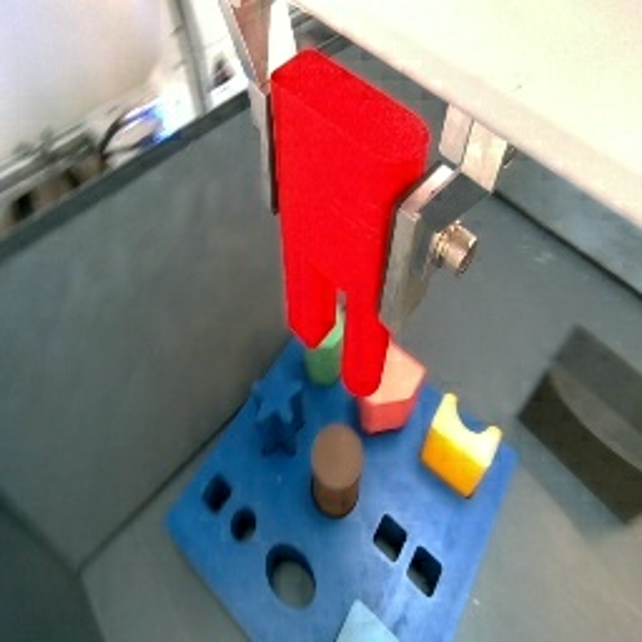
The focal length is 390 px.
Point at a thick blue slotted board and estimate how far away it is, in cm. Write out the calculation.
Pixel: (347, 565)
Edge pixels: (204, 465), (478, 562)
Span in the image = sqrt((478 - 204)^2 + (562 - 465)^2) = 291 px
True span ≈ 24.3 cm
Depth = focal length * true span / span in the image = 390 * 24.3 / 291 = 32.6 cm
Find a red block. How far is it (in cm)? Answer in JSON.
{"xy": [349, 151], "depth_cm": 11.3}
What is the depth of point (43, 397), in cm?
34.5
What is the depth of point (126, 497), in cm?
38.0
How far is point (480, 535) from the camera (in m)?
0.326
